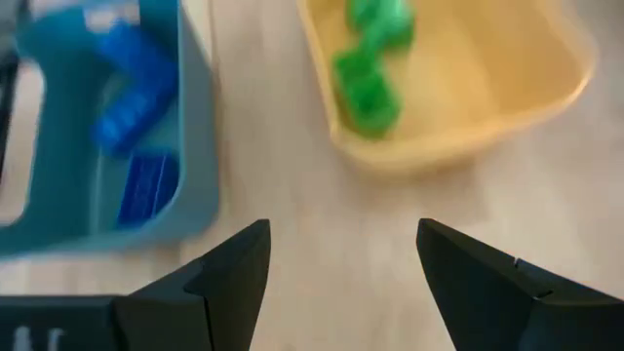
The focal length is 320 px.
From the lens, the surface at column 256, row 303 is about 3 inches away.
From the lens, the surface at column 299, row 283 is about 9 inches away.
Between the surface at column 604, row 214 and the surface at column 409, row 157, the lens is nearest to the surface at column 409, row 157.
From the look of it, the surface at column 305, row 249 is 9 inches from the camera.
From the lens, the surface at column 350, row 255 is about 9 inches away.
The distance from the camera to the surface at column 563, row 122 is 9 inches.
The actual distance between the surface at column 256, row 303 and the surface at column 299, row 283 is close to 6 inches.
The segment joining the surface at column 350, row 255 and the surface at column 604, row 214 has a length of 7 inches.
